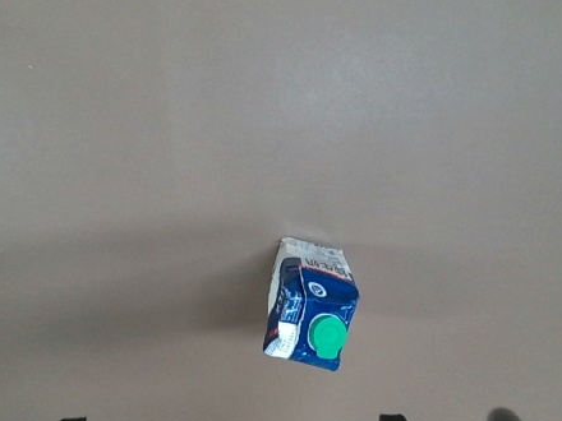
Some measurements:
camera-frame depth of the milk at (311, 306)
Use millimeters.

410

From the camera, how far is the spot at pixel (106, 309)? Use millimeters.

610

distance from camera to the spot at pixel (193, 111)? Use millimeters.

583

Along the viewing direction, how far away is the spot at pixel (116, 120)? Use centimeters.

58

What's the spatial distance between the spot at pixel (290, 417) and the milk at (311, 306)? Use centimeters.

29

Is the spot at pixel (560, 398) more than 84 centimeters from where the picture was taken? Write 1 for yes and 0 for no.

0

